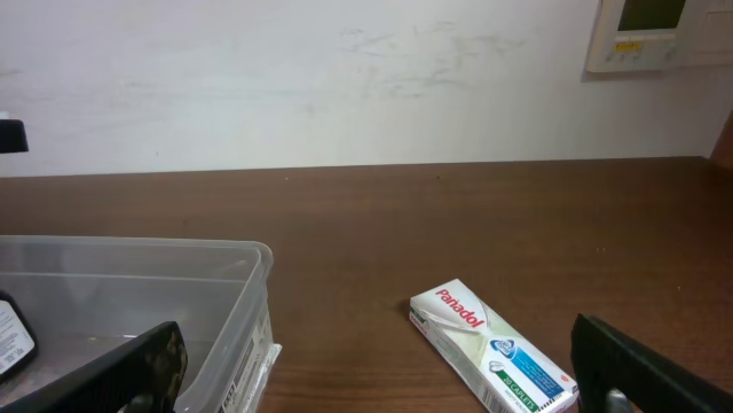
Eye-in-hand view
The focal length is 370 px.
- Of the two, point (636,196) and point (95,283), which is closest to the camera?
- point (95,283)
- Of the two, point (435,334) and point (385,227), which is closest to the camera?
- point (435,334)
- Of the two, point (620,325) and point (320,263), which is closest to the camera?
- point (620,325)
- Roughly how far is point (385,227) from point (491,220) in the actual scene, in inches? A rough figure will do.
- around 5in
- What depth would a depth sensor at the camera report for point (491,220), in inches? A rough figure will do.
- around 18in
